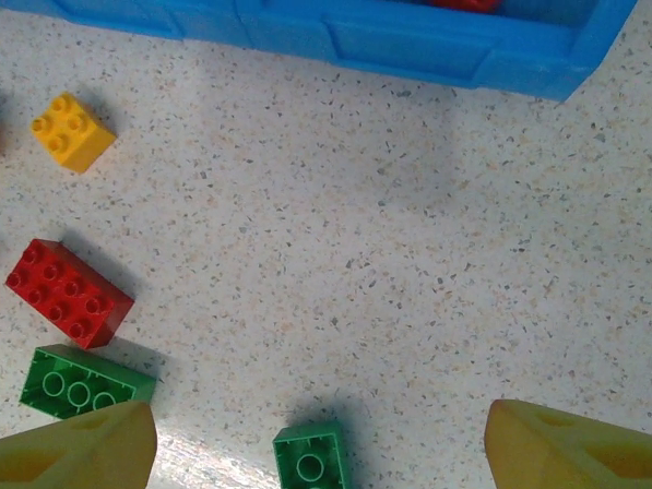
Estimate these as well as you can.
To put the green brick at pixel column 72, row 382 at the small yellow brick at pixel column 69, row 131, which way in the frame must it move? Answer with up or down.
Up

If we moved the green brick at pixel column 72, row 382 instead of the camera, which way sideways would it need to go to be horizontally centred in the photo?
Right

Which way do you shift the gripper sideways to narrow the gap between it and the small yellow brick at pixel column 69, row 131?
Left

